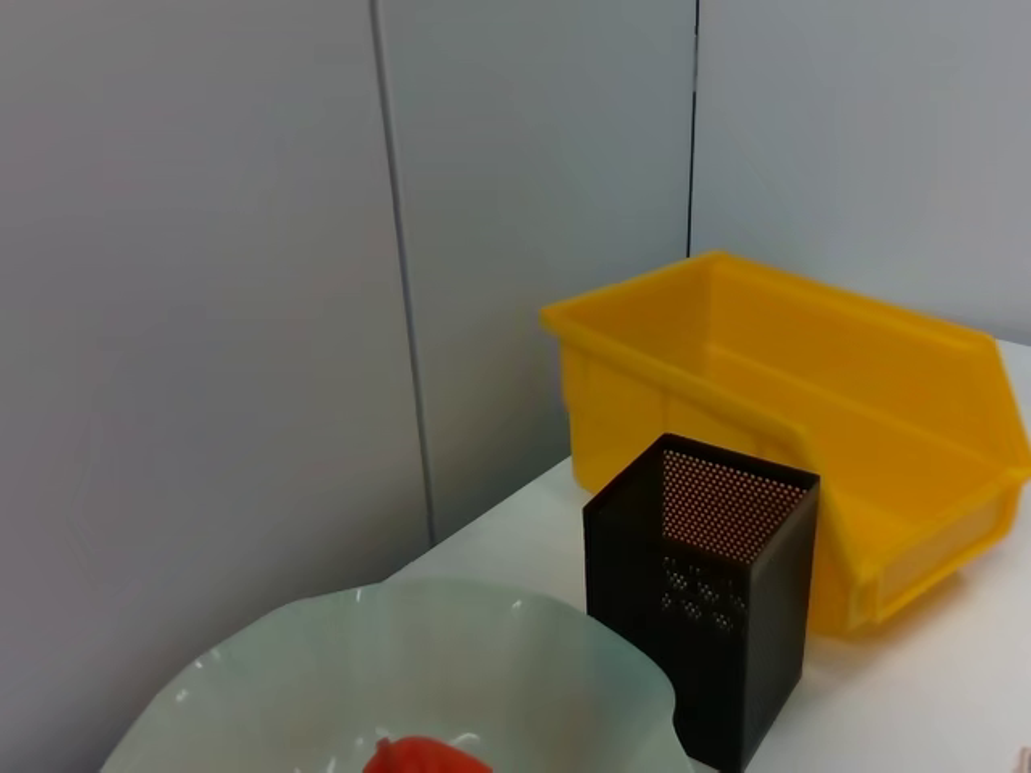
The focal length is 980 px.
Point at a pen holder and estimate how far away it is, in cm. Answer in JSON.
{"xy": [746, 535], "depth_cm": 42.9}
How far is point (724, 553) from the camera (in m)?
0.439
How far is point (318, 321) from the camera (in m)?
0.488
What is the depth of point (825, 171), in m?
0.786
